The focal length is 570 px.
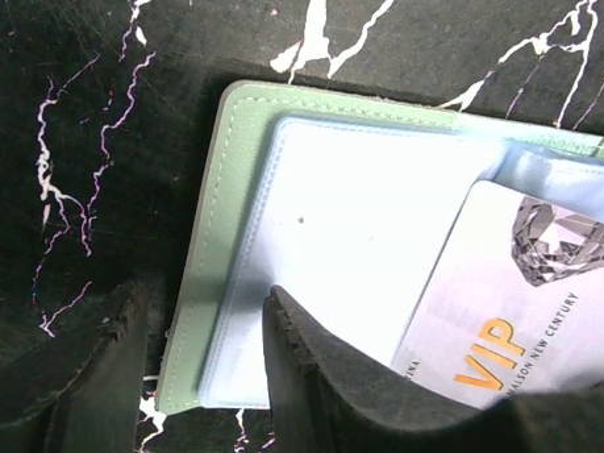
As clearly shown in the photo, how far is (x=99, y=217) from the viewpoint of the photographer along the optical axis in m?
0.134

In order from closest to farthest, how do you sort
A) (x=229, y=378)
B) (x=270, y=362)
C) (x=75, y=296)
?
(x=270, y=362) → (x=75, y=296) → (x=229, y=378)

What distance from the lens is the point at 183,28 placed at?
0.116m

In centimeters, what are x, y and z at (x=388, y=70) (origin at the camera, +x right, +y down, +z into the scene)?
(1.9, -3.6, 13.6)

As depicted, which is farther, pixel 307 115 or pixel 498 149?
pixel 498 149

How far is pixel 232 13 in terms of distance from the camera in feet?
0.387

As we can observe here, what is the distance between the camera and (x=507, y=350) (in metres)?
0.168

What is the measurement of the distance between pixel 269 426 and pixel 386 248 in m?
0.080

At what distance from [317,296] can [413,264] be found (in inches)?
1.13

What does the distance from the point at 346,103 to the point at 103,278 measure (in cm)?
7.6

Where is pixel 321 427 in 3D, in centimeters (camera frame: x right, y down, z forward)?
(0.2, 2.5, 7.2)

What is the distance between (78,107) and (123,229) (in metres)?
0.034

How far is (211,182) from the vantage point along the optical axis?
0.135 metres

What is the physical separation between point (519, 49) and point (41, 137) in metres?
0.113

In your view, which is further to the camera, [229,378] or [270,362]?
[229,378]

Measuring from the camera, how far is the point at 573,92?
15.5cm

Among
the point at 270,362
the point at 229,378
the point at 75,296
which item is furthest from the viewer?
the point at 229,378

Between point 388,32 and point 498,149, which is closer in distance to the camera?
point 388,32

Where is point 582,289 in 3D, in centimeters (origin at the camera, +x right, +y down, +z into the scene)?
(6.9, 1.6, 15.5)

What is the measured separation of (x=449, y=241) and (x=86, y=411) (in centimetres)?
11.7

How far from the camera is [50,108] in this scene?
0.383 feet

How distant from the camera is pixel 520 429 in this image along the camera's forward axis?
0.115 feet

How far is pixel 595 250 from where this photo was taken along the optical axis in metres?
0.151
